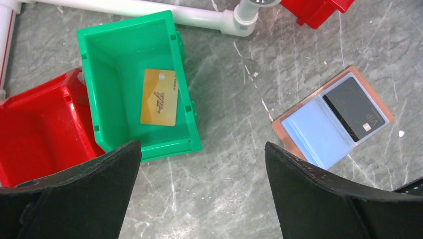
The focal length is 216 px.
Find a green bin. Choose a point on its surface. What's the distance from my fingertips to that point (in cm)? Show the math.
Where the fingertips would meet: at (201, 145), depth ~ 14.9 cm
Green bin: at (127, 22), depth ~ 25.8 cm
Forward = object depth - fingertip depth = 25.8 - 14.9 = 10.9 cm
Right of the fingertips ~ -9.5 cm
Down from the fingertips ~ -13.6 cm
Total distance = sqrt(forward**2 + right**2 + down**2) = sqrt(10.9**2 + (-9.5)**2 + (-13.6)**2) = 19.8 cm
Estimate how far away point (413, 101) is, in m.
0.333
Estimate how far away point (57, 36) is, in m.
0.341
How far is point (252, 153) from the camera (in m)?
0.332
